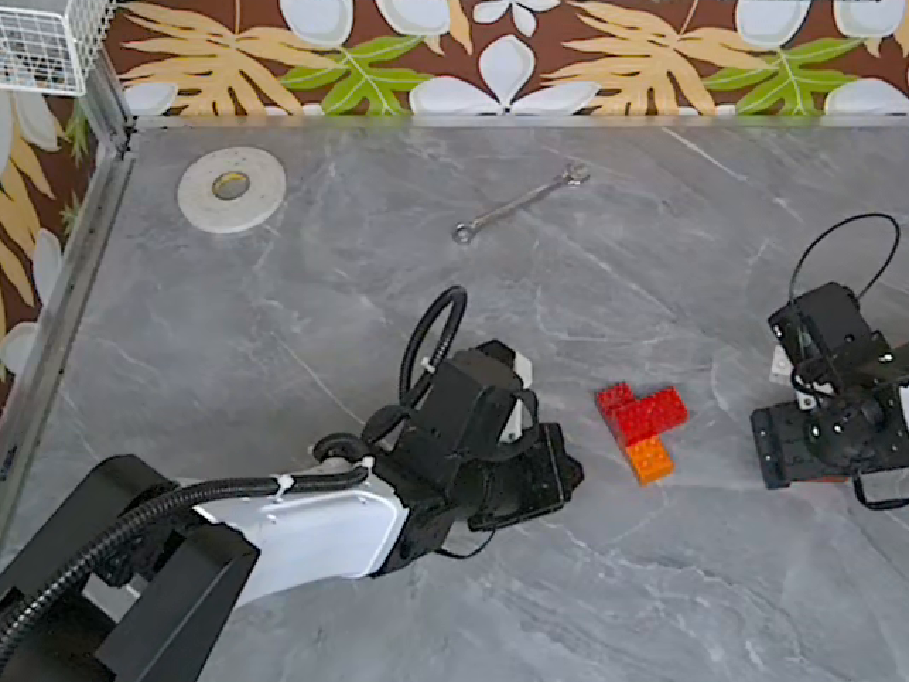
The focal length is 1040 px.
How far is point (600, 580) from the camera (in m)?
0.89
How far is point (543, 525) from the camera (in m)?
0.92
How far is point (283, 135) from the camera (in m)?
1.23
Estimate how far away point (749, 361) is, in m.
1.03
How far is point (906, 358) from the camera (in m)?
0.70
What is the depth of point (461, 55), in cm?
119.6
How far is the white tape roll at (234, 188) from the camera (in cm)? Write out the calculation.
Real size ≈ 12.7 cm
Edge pixels: (177, 188), (290, 188)
Size in pixels = 290 − 177 = 113 px
Distance from the camera = focal length × real size / size in pixels = 1040 × 12.7 / 113 = 116.9 cm
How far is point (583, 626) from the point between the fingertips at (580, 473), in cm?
12.6
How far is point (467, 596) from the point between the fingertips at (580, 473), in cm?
14.1
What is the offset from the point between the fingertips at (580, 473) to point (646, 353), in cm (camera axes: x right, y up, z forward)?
6.9, 9.1, 12.5
